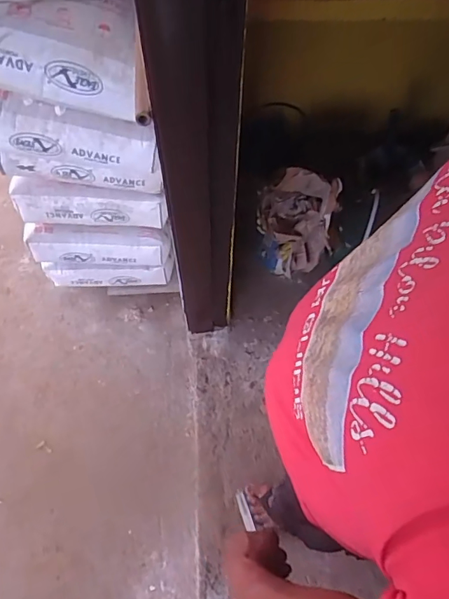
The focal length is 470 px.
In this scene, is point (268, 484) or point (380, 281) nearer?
point (380, 281)

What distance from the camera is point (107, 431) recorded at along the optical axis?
146.5 centimetres

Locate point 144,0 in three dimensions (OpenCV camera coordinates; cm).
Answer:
(-9.5, -35.5, 55.9)

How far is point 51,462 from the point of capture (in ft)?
4.639

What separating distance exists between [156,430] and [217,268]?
0.586 meters

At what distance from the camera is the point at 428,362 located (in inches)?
8.72

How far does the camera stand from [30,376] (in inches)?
59.11

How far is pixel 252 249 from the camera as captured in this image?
1.565m

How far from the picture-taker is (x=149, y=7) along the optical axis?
0.569m

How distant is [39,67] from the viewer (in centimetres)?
78.6

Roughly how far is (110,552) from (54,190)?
0.994 meters

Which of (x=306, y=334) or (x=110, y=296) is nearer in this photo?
(x=306, y=334)

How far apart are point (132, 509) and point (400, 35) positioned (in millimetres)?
1578

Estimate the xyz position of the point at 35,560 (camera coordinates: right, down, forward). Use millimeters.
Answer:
(-519, 719, 1300)

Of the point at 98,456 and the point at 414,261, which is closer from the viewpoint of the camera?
the point at 414,261

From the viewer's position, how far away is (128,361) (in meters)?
1.538

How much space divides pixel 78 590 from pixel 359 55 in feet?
5.655

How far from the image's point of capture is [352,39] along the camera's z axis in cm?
134.3

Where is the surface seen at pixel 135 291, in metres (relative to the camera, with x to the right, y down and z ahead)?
(-0.288, -0.026, 1.532)

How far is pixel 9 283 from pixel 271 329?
3.044 feet

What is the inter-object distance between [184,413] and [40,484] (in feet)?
1.523

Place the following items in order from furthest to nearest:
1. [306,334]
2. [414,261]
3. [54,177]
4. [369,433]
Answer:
[54,177] > [306,334] > [414,261] > [369,433]

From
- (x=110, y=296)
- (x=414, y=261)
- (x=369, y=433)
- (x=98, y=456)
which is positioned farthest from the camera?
(x=110, y=296)
